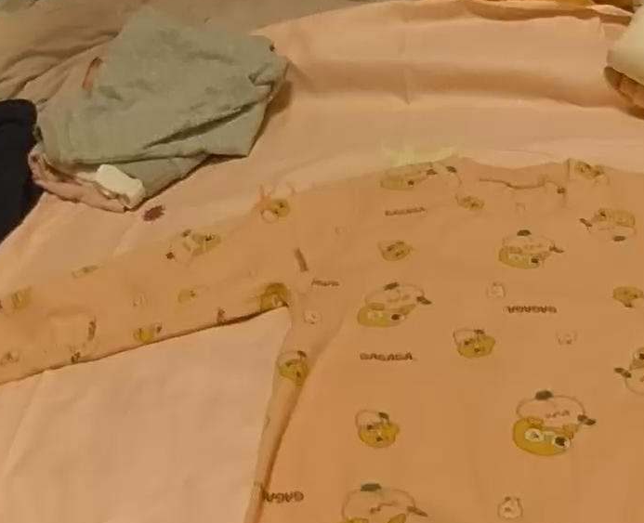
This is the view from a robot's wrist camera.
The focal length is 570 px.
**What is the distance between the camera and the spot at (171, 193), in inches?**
22.5 in

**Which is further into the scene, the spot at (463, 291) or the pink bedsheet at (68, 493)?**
the spot at (463, 291)

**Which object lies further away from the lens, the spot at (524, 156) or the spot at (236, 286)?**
the spot at (524, 156)

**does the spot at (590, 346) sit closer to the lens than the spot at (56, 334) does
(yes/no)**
yes

